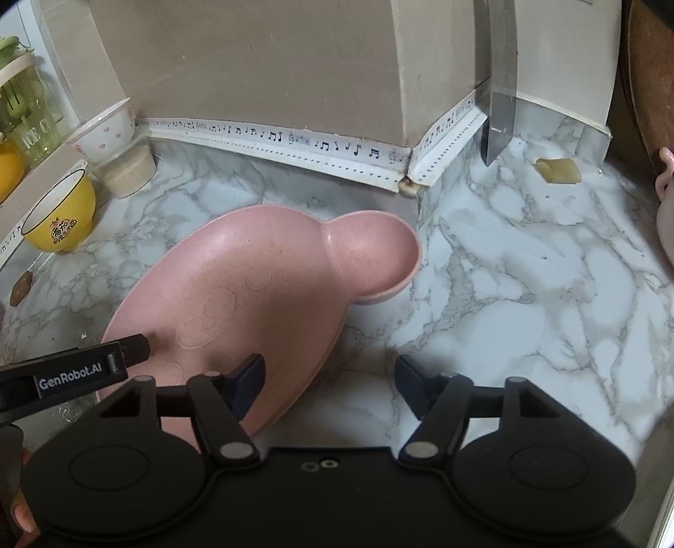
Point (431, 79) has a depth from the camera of 0.166 meters.
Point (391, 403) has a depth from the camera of 0.165 meters.
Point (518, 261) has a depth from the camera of 0.205 meters.
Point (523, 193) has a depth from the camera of 0.248 meters.
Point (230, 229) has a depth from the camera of 0.235 meters.
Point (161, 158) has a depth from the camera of 0.407 meters.
